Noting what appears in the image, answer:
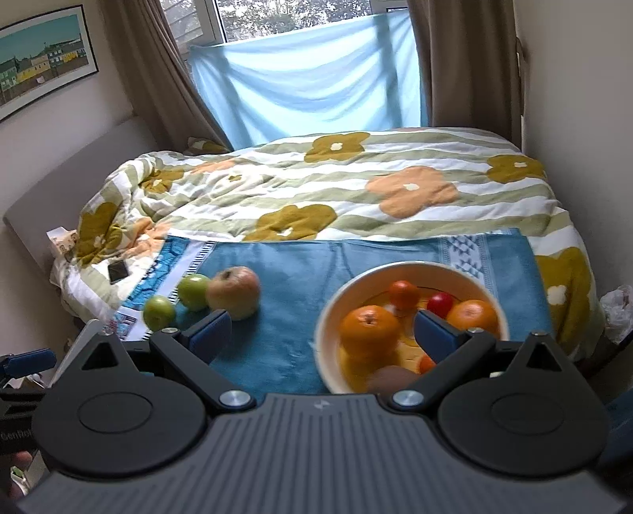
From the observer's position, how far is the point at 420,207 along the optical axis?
0.821 metres

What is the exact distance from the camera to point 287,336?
35.0 centimetres

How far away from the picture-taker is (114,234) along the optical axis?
97.5 centimetres

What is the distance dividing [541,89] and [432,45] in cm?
53.8

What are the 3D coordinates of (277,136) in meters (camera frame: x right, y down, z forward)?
(-0.262, -0.653, 1.721)

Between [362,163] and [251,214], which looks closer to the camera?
[251,214]

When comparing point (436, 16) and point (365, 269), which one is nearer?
point (365, 269)

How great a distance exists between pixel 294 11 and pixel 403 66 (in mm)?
672

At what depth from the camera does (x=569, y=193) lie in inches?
31.68

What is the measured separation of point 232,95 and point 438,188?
4.513ft

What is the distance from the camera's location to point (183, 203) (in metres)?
1.180

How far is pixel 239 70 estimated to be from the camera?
4.871 feet

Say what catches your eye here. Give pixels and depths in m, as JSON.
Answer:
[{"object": "red tomato", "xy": [439, 303], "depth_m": 0.304}, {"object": "cream bowl", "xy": [328, 316], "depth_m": 0.323}]

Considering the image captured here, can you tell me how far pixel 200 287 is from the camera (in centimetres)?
39.5

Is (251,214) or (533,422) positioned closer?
(533,422)

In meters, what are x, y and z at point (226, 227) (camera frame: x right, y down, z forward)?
(-0.323, -0.053, 0.982)

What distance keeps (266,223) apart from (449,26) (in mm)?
1195

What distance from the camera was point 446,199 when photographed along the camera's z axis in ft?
2.682
